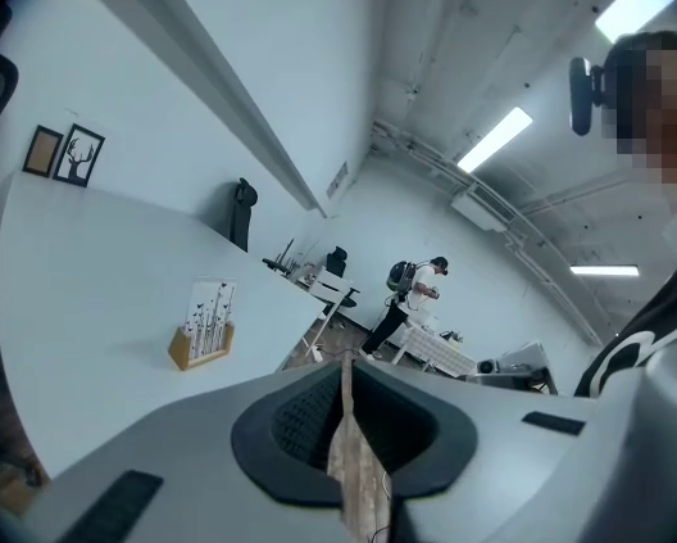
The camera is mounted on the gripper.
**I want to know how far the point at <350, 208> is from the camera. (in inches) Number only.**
127.9

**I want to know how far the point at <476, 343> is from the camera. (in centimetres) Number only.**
301.0

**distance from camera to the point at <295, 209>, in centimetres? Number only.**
224.5

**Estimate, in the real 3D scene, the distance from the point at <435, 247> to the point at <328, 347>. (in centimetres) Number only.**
240.0

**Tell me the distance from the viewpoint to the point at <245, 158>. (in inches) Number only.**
44.8

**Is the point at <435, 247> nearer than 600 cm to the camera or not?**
yes

